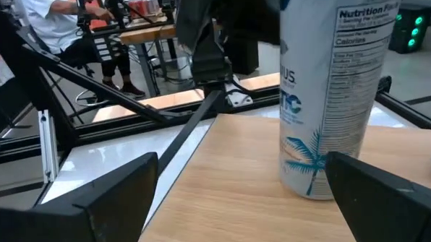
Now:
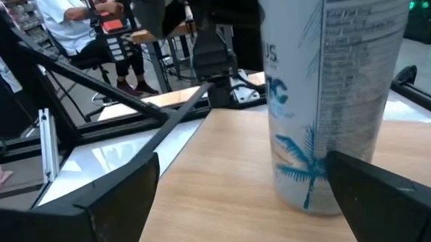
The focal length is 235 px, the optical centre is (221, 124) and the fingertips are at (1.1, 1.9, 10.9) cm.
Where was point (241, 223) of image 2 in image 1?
[250, 209]
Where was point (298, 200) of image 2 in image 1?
[302, 188]
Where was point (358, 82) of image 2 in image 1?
[352, 100]
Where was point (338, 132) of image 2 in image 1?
[337, 136]
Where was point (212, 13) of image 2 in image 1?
[234, 32]
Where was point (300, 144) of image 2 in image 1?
[307, 145]
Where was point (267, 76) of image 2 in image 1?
[283, 92]
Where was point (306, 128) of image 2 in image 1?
[314, 132]
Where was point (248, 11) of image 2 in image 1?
[257, 29]
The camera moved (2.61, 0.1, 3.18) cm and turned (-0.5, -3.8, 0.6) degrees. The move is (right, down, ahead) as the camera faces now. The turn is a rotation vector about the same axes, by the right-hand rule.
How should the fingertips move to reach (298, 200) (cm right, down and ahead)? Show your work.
In image 1: (302, 188)
Lens distortion: small
With the camera's turn undone = (302, 188) rotated by (0.5, 3.8, -0.6) degrees = (320, 186)
Shift in x = 320 − 298 = 22 px
Pixels from centre = 320 − 221 = 99 px
Depth = (focal length × move right − pixels from centre × move ahead) / shift = (235 × 2.61 − 99 × 3.18) / 22 = (613.35 − 314.82) / 22 = 298.53 / 22 = 13.6 cm
Right of the camera = (x − centre x) × depth / focal length = (298 − 221) × 13.6 / 235 = 4.5 cm
Down from the camera = (y − centre y) × depth / focal length = (200 − 124) × 13.6 / 235 = 4.4 cm
From the fingertips = (right, down, depth) − fingertips = (4.5, 4.4, 13.6) − (1.1, 1.9, 10.9) = (3.4, 2.5, 2.7) cm
If I closed now, would that point be between the fingertips? no
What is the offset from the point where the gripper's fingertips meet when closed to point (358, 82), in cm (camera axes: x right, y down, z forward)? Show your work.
In image 1: (352, 100)
Lens distortion: small
With the camera's turn undone = (352, 100) rotated by (0.5, 3.8, -0.6) degrees = (373, 95)
Shift in x = 373 − 358 = 15 px
Pixels from centre = 373 − 221 = 152 px
Depth = (focal length × move right − pixels from centre × move ahead) / shift = (235 × 2.61 − 152 × 3.18) / 15 = (613.35 − 483.36) / 15 = 129.99 / 15 = 8.7 cm
Right of the camera = (x − centre x) × depth / focal length = (358 − 221) × 8.7 / 235 = 5.1 cm
Down from the camera = (y − centre y) × depth / focal length = (82 − 124) × 8.7 / 235 = -1.6 cm
From the fingertips = (right, down, depth) − fingertips = (5.1, -1.6, 8.7) − (1.1, 1.9, 10.9) = (4.0, -3.5, -2.2) cm
If I closed now, would that point be between the fingertips? no
